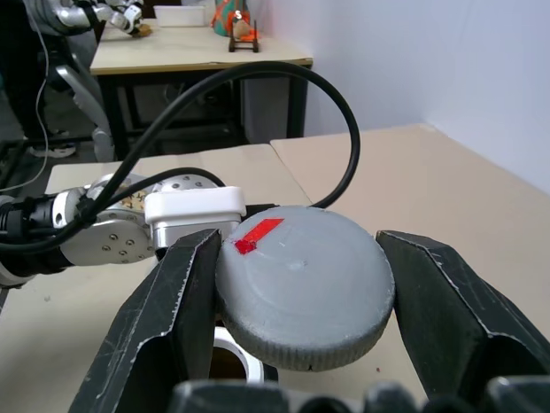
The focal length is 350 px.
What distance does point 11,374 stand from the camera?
31.2cm

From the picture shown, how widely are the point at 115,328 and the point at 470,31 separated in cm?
80.8

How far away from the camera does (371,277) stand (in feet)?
0.29

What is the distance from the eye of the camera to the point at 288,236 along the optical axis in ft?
0.32

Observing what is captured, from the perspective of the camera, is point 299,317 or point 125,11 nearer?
point 299,317

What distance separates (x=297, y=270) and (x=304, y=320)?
1.3 centimetres

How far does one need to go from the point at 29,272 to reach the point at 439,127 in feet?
2.57

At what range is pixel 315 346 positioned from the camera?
0.07 metres

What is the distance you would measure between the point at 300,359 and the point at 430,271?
0.03m

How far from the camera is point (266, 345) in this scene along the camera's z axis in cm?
7.5

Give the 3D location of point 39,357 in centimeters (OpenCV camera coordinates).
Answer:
(-22.3, 14.3, 32.7)

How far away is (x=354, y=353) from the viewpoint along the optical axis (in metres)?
0.07

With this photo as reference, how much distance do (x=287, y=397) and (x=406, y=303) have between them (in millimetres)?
44

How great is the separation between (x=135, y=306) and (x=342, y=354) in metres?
0.04

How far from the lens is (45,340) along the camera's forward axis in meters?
0.34

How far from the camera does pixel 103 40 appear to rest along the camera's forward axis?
1.22 m

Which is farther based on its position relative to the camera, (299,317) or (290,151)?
(290,151)

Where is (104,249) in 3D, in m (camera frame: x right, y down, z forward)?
(-0.122, 0.031, 0.251)

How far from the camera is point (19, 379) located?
31.0cm

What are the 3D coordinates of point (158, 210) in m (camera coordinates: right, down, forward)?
(-0.049, 0.002, 0.147)

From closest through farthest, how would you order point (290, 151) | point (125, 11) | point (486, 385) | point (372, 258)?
point (486, 385) < point (372, 258) < point (290, 151) < point (125, 11)

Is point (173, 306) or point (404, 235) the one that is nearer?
point (173, 306)

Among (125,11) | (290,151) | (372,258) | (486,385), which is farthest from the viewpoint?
(125,11)
